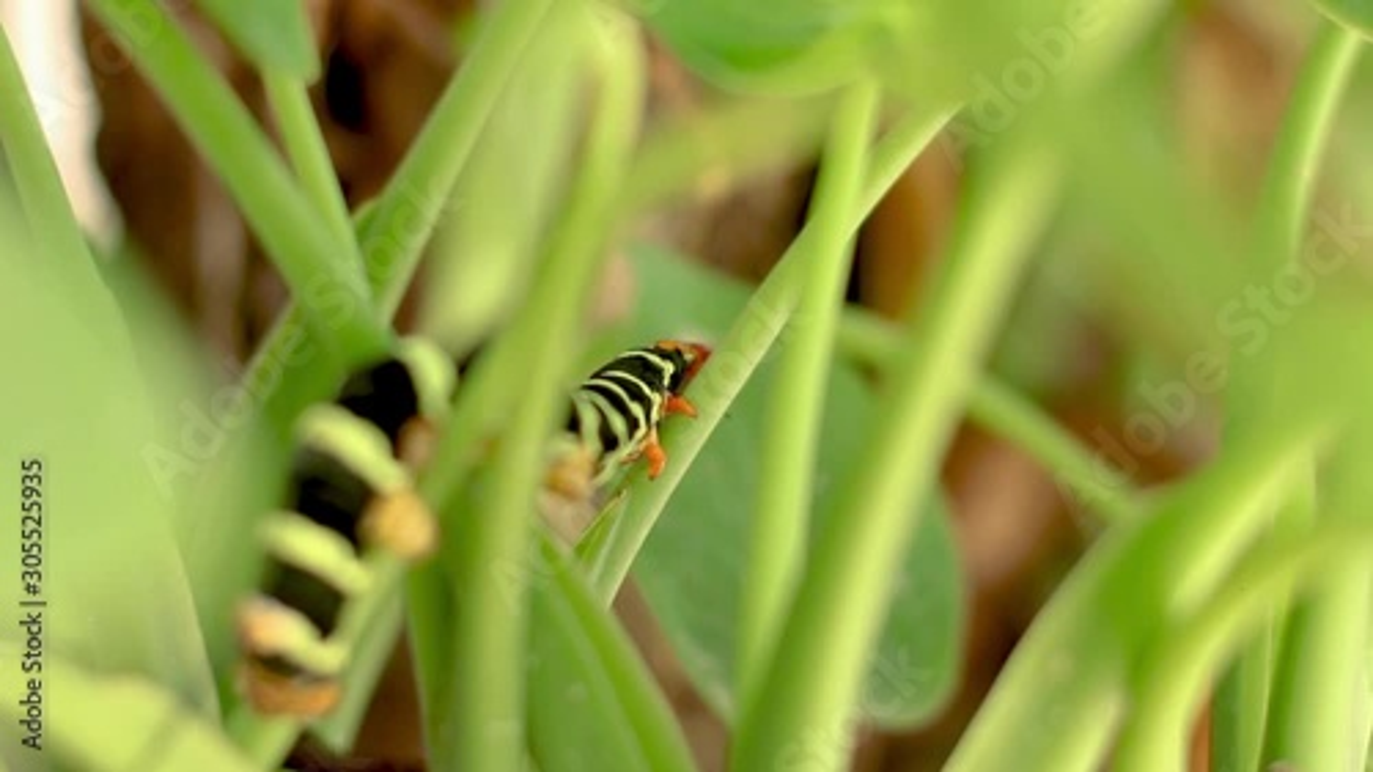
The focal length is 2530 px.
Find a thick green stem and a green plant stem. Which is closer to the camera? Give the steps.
Thick green stem: pixel (520, 454), depth: about 28.2 cm
Green plant stem: pixel (803, 396), depth: about 32.0 cm
Comparison: 28.2 < 32.0
Closer to the camera: thick green stem
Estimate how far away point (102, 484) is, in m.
0.265
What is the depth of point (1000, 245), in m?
0.266
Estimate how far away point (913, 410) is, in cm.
27.0
